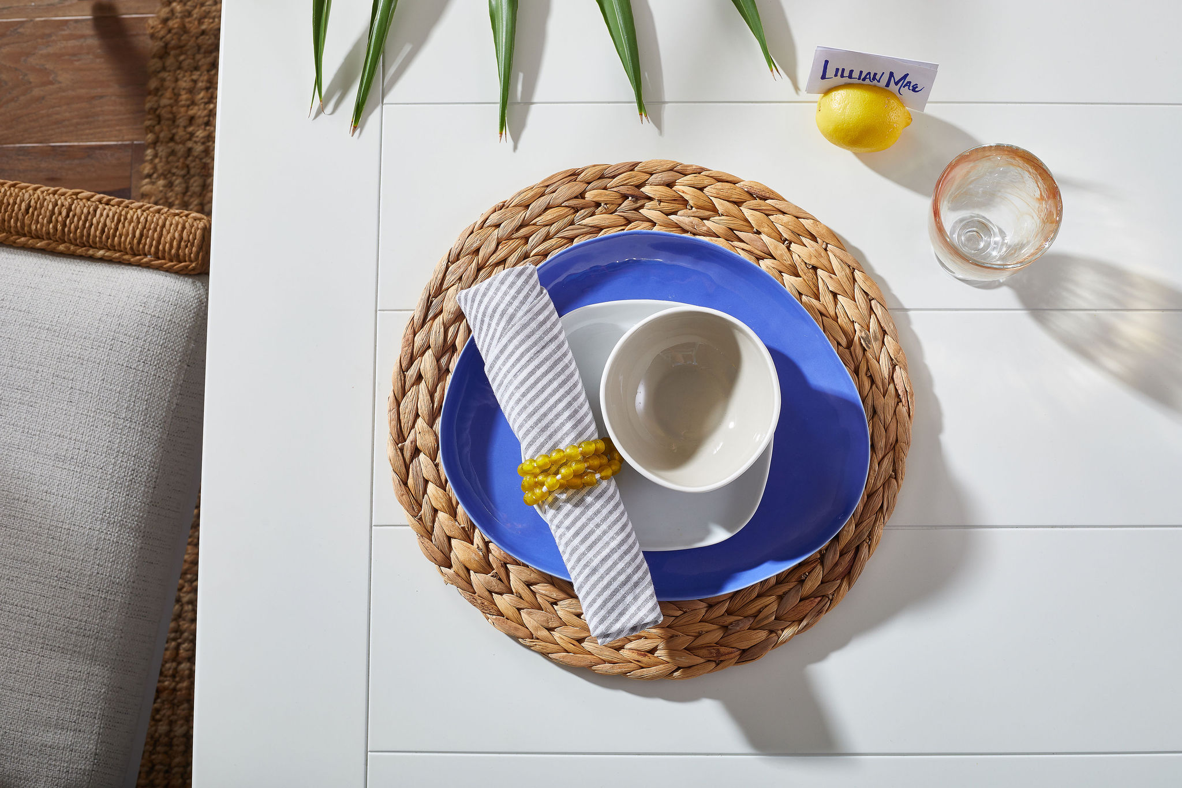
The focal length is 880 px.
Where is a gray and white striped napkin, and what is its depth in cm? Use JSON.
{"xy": [556, 425], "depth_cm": 55.1}
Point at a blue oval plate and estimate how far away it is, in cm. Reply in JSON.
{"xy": [800, 429], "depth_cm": 59.9}
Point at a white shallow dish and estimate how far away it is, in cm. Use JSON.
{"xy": [635, 489], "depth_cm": 58.5}
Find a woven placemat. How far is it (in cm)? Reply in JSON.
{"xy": [734, 232], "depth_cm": 62.8}
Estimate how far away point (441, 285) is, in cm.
62.6
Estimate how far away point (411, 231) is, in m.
0.653
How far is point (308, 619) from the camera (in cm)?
62.7
